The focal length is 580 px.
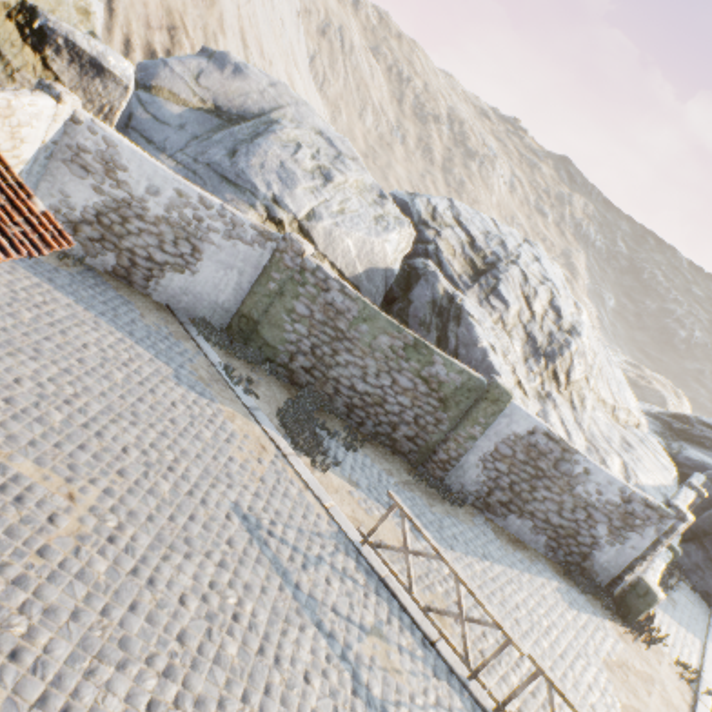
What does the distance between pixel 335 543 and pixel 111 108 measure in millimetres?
11547

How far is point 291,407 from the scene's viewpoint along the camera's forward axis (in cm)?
1410

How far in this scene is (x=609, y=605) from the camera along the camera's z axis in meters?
15.4

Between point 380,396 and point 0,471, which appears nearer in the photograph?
point 0,471

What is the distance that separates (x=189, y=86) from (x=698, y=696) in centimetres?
2151

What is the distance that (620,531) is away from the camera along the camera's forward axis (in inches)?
614

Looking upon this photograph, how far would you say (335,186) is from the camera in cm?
1737

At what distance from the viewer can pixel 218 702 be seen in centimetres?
678

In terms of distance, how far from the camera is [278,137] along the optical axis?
17.2m

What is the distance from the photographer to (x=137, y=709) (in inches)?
242

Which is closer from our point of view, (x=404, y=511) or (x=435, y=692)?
(x=435, y=692)

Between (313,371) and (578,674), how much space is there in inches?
355

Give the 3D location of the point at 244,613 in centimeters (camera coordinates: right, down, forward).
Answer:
(-157, 361, 810)

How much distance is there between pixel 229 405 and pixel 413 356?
4.86 m

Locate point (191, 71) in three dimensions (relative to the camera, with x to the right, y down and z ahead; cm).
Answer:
(-502, -867, 1781)

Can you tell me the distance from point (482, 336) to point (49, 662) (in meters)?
13.9

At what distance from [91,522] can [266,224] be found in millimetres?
9377

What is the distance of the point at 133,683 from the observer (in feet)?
20.8

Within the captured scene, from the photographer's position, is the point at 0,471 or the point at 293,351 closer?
the point at 0,471

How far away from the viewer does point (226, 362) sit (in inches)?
555

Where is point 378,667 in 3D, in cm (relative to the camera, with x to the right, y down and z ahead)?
(35, 475, 880)

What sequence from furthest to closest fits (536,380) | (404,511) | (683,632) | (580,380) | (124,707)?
(580,380) → (536,380) → (683,632) → (404,511) → (124,707)

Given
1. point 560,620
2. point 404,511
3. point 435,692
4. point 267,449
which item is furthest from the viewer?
point 560,620
